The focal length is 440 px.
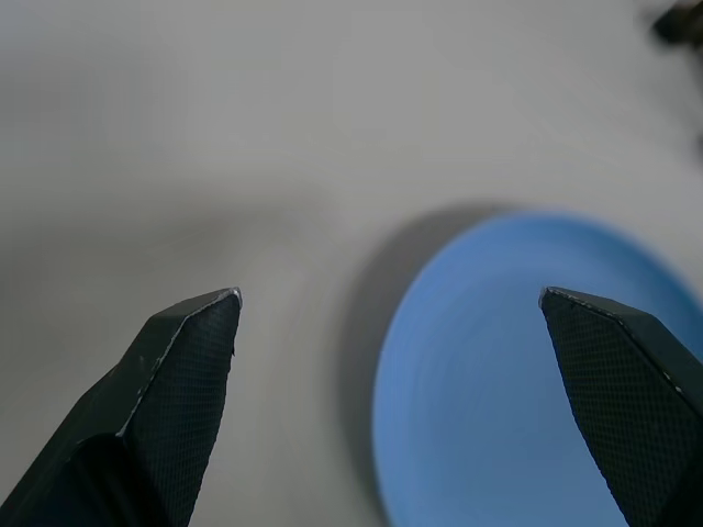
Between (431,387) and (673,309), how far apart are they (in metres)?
0.14

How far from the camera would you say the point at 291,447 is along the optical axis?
168 millimetres

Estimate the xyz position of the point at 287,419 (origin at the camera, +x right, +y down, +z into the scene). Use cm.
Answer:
(-2.5, 6.0, 17.2)

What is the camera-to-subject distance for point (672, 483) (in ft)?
0.20

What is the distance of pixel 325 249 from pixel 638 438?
14.7 centimetres

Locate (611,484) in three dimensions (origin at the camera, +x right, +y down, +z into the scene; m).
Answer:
(0.046, 0.038, 0.076)

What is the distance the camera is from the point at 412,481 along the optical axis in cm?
16.5

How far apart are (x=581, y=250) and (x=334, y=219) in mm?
130

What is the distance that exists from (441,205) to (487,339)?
7.0 cm

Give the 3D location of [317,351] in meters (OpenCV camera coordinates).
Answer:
(-0.014, 0.036, 0.185)

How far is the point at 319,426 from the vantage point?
17.5cm

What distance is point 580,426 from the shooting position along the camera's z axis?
87 millimetres

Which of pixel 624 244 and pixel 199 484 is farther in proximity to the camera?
pixel 624 244

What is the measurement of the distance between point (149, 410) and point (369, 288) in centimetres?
14.3

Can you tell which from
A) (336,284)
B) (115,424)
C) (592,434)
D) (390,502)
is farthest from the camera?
(336,284)

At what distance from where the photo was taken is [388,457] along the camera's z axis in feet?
0.52

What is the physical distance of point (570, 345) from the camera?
0.09 m

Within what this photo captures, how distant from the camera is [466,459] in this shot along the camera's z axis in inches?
7.17

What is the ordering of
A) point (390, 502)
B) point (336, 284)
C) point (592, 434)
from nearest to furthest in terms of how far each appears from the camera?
point (592, 434) < point (390, 502) < point (336, 284)

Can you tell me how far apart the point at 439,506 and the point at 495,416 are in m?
0.05

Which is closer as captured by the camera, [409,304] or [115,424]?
[115,424]

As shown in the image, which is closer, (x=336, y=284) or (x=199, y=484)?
(x=199, y=484)

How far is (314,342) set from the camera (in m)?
0.19
